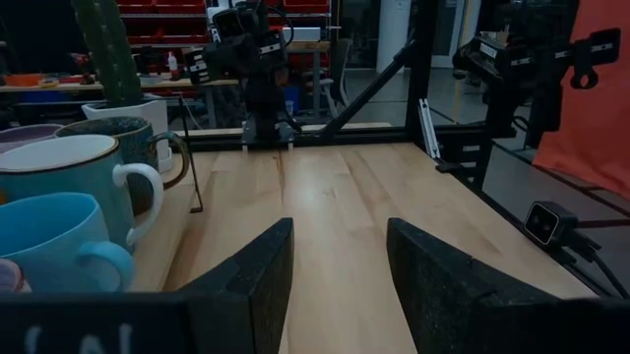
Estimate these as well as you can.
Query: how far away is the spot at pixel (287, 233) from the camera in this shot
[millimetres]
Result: Around 92 mm
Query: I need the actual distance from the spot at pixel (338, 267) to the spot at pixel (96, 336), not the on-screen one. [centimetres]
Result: Around 36.4 cm
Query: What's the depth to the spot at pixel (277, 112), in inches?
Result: Around 29.4 in
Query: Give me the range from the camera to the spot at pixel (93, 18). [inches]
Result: Around 19.5 in
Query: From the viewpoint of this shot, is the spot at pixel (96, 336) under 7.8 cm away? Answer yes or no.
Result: Yes
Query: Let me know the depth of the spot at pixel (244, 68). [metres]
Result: Around 0.525 m
